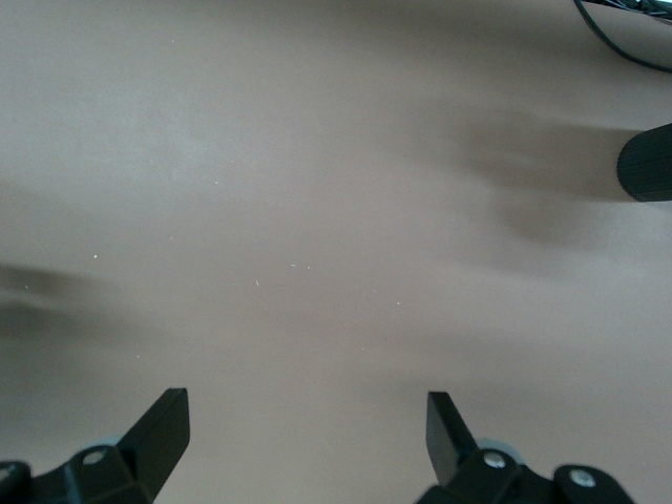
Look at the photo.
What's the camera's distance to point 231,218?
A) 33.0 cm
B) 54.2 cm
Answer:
B
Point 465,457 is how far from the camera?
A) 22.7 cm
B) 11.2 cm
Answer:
B
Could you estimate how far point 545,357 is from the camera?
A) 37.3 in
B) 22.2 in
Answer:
B
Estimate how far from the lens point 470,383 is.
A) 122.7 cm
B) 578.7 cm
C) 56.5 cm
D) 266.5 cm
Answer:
C
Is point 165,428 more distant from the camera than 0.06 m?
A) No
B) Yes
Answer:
B
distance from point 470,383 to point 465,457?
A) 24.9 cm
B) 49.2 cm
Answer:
B
